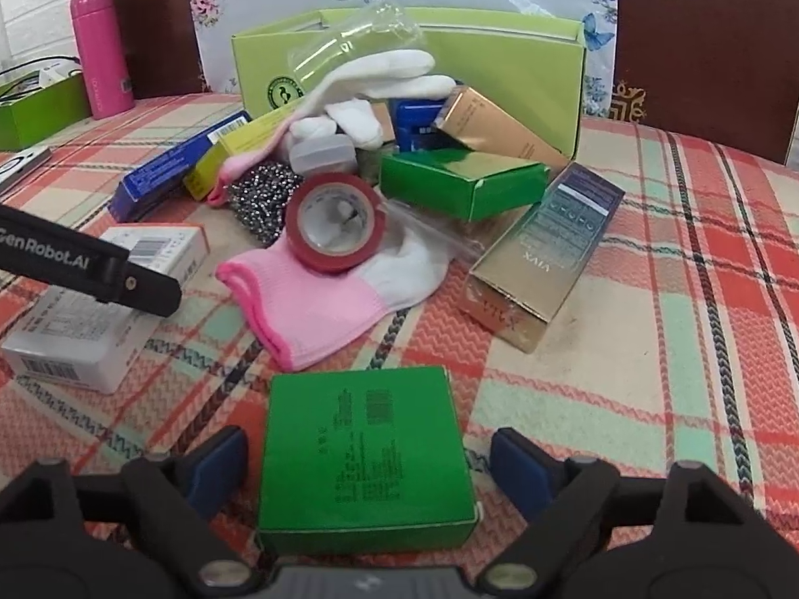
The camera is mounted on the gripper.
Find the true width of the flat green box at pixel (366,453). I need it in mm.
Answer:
56 millimetres
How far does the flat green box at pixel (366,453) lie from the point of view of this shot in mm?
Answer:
128 millimetres
